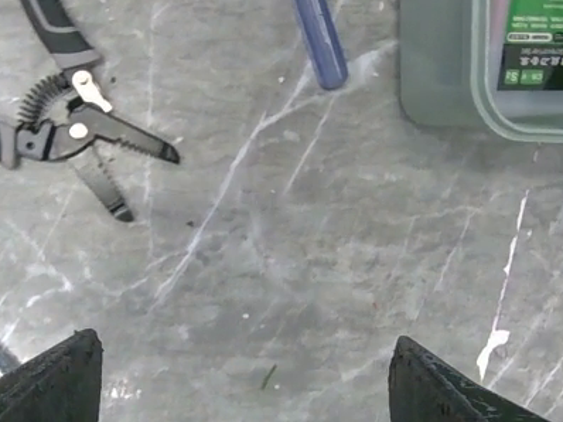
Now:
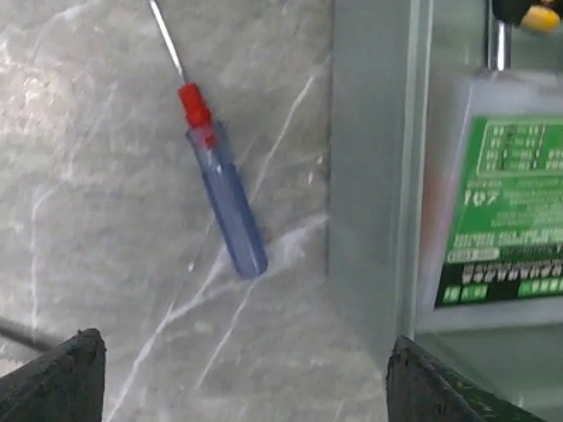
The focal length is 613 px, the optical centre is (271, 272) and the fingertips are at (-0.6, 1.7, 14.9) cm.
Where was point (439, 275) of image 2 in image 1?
[500, 55]
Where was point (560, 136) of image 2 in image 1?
out of view
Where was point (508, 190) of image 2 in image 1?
out of view
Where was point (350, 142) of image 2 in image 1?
out of view
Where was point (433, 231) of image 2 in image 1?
[494, 13]
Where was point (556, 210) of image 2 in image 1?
out of view
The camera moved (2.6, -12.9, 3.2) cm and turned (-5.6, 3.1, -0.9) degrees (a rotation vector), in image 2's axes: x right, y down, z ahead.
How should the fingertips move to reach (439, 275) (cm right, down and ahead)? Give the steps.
Same point in image 1: (500, 55)
Lens distortion: small
With the camera's turn undone = (500, 55) rotated by (5.6, -3.1, 0.9) degrees = (475, -7)
Shift in y = -7 - 275 = -282 px
Pixels from centre = -7 - 272 = -279 px
Depth = (focal length * move down - pixels from centre * move ahead) / shift = (613 * (-12.9) - (-279) * 3.2) / (-282) = (-7907.7 - (-892.8)) / (-282) = -7014.9 / (-282) = 24.9 cm
Right of the camera = (x - centre x) * depth / focal length = (439 - 271) * 24.9 / 613 = 6.8 cm
Down from the camera = (y - centre y) * depth / focal length = (275 - 272) * 24.9 / 613 = 0.1 cm
From the fingertips = (right, down, depth) - fingertips = (6.8, 0.1, 24.9) - (-0.6, 1.7, 14.9) = (7.4, -1.6, 10.0) cm
Between the fingers? no
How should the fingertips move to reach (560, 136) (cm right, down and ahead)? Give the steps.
Same point in image 1: out of view, so can't triangulate
Depth ≈ 23.1 cm
Right of the camera = (x - centre x) * depth / focal length = (560 - 271) * 23.1 / 613 = 10.9 cm
Down from the camera = (y - centre y) * depth / focal length = (136 - 272) * 23.1 / 613 = -5.1 cm
From the fingertips = (right, down, depth) - fingertips = (10.9, -5.1, 23.1) - (-0.6, 1.7, 14.9) = (11.5, -6.8, 8.2) cm
Between the fingers? no
